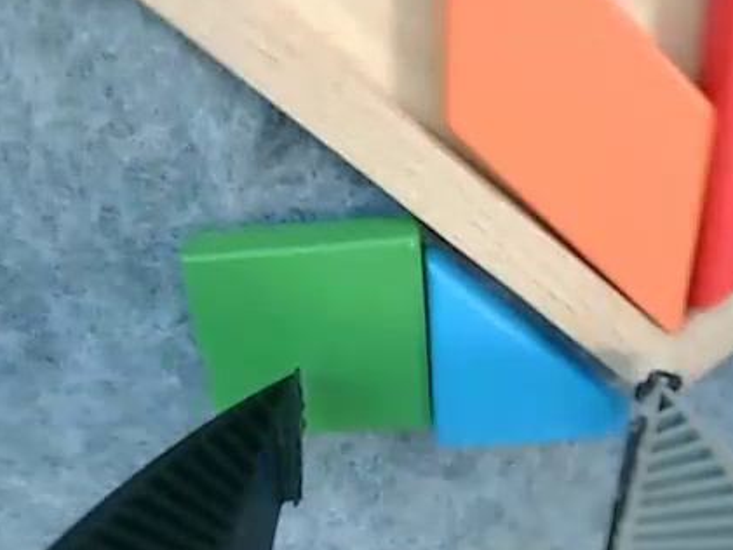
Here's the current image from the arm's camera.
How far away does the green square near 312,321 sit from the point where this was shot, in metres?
I'd say 0.118 m.
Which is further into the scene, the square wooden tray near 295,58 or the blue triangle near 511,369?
The blue triangle is the farther one.
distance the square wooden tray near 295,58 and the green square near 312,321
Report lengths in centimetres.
Roughly 3.8 cm.
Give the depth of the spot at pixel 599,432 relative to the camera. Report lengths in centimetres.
12.9 cm from the camera.
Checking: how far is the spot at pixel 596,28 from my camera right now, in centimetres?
Roughly 10.1 cm.
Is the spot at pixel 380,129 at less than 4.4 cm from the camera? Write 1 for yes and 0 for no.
0
